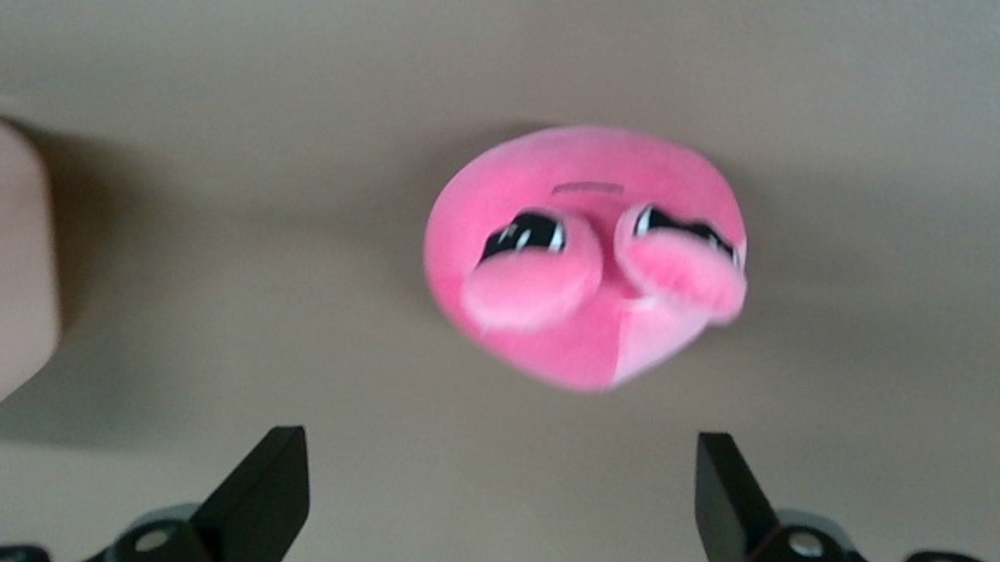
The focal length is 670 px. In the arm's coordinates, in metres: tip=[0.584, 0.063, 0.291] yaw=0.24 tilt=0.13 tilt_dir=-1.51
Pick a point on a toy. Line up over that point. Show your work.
Toy: at (584, 254)
Going straight down, the gripper lands at: (527, 300)
Error right in the picture ≈ 0.023 m
Error up in the picture ≈ 0.014 m
Picture right, in the arm's axes = (cos(yaw), sin(yaw)) = (cos(0.24), sin(0.24)) = (0.971, 0.238)
Picture up, in the arm's axes = (-sin(yaw), cos(yaw)) = (-0.238, 0.971)
Move = error right × picture right + error up × picture up = 0.023 × (0.971, 0.238) + 0.014 × (-0.238, 0.971) = (0.019, 0.019) m
Goal = tip + move = (0.584, 0.063) + (0.019, 0.019) = (0.603, 0.082) m
Length of the move = √(0.019² + 0.019²) = 0.027 m
Lined up before moving (within 0.02 m)? 0.027 ≥ 0.02, so no
